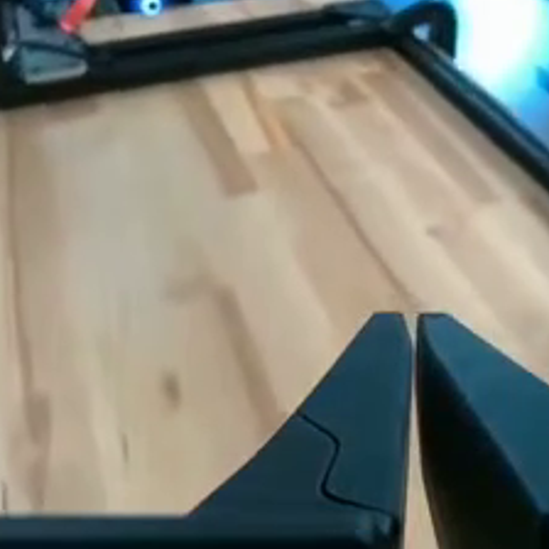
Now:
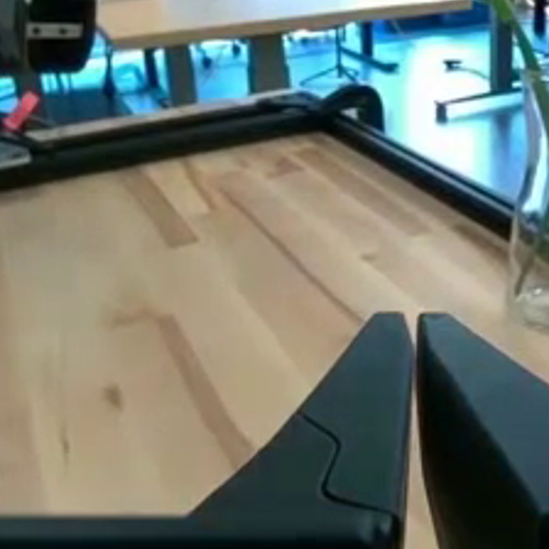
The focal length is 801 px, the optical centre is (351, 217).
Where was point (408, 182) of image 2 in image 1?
[479, 132]
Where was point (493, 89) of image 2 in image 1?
out of view
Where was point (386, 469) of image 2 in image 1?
on the gripper
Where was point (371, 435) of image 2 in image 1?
on the gripper
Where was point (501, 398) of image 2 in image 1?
on the gripper
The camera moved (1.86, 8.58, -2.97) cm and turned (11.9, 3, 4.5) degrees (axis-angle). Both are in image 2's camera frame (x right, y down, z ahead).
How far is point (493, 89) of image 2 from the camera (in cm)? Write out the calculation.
In image 1: out of view, so can't triangulate
Depth ≈ 397.0 cm
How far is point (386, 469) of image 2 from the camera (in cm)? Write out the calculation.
In image 1: it moves with the camera, so can't triangulate
Depth ≈ 6.5 cm
